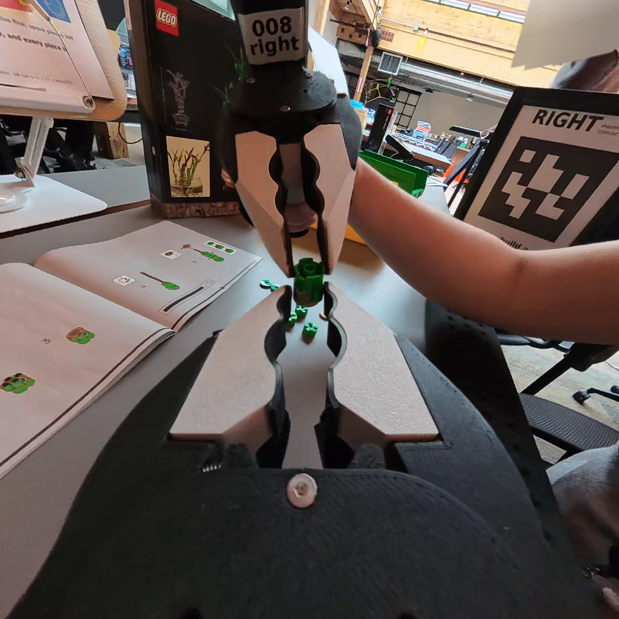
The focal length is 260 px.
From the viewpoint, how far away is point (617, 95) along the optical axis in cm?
39.6

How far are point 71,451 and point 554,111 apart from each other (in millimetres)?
775

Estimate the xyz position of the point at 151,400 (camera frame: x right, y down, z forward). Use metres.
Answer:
(-0.044, 0.025, 0.072)

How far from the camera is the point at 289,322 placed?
11.80 inches

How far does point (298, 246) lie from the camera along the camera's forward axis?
18.55 inches

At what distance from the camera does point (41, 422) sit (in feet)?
0.557

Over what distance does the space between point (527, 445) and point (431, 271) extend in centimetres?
18.5

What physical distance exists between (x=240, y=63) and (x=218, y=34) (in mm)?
41

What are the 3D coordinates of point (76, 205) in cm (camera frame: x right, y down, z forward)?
(-34.8, -15.5, 38.8)

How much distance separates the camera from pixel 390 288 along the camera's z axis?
0.435 m

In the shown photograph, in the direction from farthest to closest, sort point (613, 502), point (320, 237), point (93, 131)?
point (93, 131) → point (613, 502) → point (320, 237)

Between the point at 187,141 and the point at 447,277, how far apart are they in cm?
41.0

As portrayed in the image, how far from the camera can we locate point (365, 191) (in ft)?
0.912

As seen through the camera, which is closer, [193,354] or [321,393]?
[193,354]

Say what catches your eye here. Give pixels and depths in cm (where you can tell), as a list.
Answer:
- tan disc [322, 314]
- black lego box [188, 116]: 37.1 cm
- grey table [379, 294]: 41.2 cm
- marker board [543, 175]: 48.7 cm
- open instruction booklet [100, 317]: 23.5 cm

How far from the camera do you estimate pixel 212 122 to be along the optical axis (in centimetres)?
39.6

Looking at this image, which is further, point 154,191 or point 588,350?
point 588,350

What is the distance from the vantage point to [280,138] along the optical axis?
17.7 centimetres
